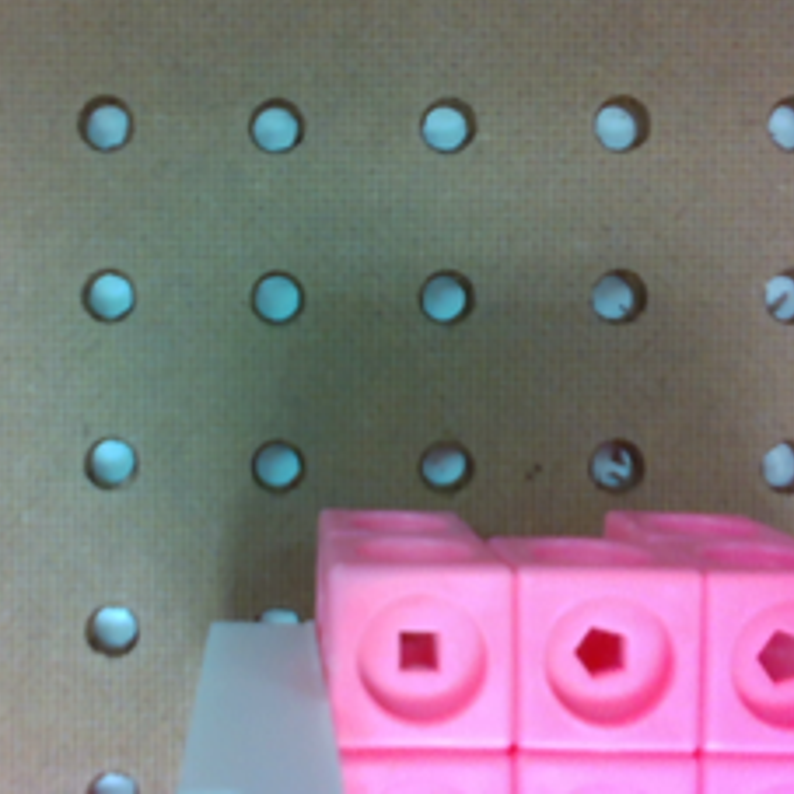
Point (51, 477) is 0.0 cm above the table.
